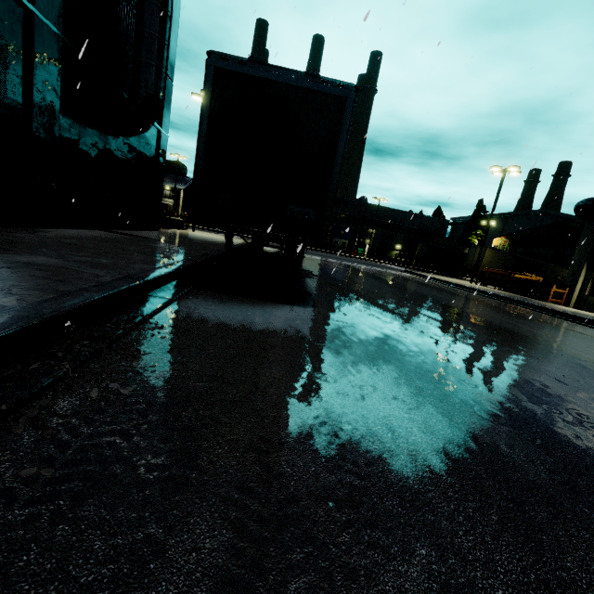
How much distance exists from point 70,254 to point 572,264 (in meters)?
26.7

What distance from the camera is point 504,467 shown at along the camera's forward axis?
82.4 inches

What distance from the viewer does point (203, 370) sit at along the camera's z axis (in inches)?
104

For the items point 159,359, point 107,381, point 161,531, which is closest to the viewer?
point 161,531

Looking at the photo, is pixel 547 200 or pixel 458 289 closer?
pixel 458 289

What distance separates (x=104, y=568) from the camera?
1077mm

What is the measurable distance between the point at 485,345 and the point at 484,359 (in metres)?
1.11

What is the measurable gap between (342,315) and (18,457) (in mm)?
4957

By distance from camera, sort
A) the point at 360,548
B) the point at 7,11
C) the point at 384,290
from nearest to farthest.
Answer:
the point at 360,548
the point at 7,11
the point at 384,290

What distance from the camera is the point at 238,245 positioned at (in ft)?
55.6

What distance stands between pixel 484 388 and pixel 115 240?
30.4 feet

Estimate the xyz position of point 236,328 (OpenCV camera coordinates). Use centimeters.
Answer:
(-80, 41, 391)

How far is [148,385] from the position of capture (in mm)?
2250

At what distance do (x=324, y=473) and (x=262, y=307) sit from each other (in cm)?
368

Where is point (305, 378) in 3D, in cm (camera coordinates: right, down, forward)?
(9, 78, 287)

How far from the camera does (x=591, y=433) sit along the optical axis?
9.35ft

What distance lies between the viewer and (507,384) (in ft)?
12.3

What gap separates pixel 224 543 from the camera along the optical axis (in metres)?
1.24

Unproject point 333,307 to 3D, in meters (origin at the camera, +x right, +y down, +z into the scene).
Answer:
(0.79, 0.23, 6.37)

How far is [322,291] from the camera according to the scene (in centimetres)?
816

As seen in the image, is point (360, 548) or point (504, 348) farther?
point (504, 348)

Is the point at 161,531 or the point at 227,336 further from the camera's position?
the point at 227,336

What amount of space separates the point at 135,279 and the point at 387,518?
4111mm
